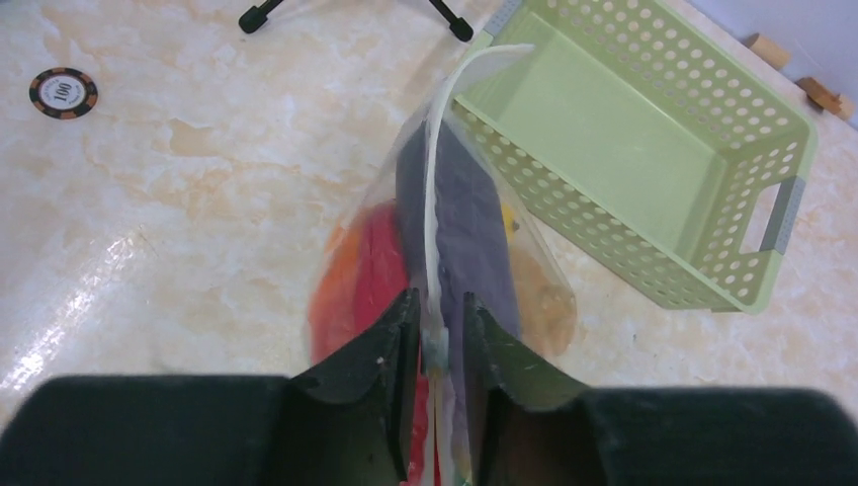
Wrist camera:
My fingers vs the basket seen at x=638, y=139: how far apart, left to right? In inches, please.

It comes to 8.1 in right.

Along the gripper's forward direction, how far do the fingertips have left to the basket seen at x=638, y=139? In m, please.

Looks like 0.285 m.

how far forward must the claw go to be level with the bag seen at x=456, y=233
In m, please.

The bag seen at x=456, y=233: 0.026 m.

